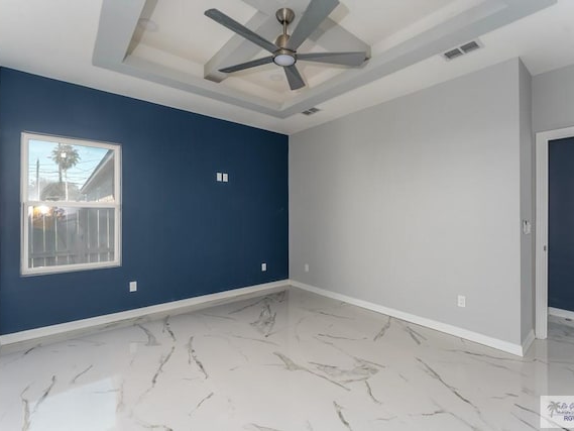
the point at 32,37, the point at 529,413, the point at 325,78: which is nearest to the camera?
the point at 529,413

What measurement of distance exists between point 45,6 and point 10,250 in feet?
7.37

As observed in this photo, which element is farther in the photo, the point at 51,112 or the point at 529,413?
the point at 51,112

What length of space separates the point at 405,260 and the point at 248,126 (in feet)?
10.2

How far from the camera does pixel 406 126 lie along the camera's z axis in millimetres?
3525

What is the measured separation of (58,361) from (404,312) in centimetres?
353

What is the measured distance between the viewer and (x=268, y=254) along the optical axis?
505 centimetres

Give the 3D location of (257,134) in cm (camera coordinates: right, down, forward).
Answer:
(-48, -134, 490)

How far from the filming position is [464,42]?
7.93 ft

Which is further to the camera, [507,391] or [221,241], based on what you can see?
[221,241]

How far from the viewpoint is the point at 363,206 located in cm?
405

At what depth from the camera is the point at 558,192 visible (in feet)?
11.8

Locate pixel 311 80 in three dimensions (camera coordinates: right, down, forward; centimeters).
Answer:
(30, -169, 370)

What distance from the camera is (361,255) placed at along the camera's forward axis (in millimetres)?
4079

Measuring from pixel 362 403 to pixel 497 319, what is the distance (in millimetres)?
1695

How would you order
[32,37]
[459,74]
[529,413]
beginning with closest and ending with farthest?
[529,413] < [32,37] < [459,74]

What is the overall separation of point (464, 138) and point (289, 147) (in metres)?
2.96

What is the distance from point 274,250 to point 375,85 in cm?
303

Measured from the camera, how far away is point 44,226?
321cm

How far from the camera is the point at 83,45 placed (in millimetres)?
2570

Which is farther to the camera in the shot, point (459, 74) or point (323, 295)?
point (323, 295)

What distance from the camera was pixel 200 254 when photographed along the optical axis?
4.24m

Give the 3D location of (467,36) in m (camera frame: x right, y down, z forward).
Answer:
(1.44, -1.43, 2.34)
